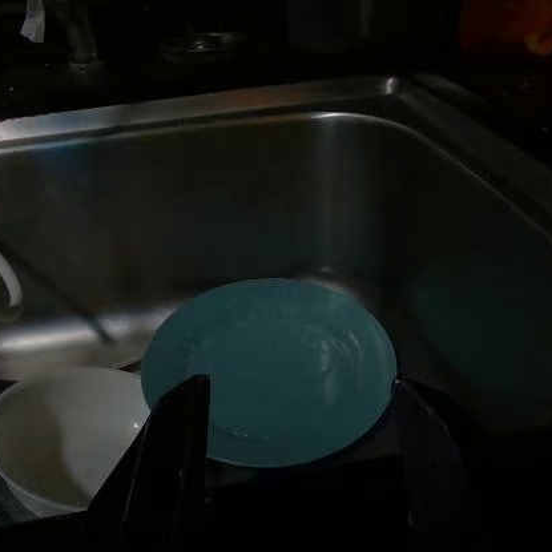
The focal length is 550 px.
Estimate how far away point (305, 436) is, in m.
0.401
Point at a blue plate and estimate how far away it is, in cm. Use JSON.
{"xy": [301, 365], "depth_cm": 45.5}
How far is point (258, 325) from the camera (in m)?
0.491
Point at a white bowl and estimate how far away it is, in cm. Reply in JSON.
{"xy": [61, 428], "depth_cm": 40.2}
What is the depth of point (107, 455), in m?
0.398
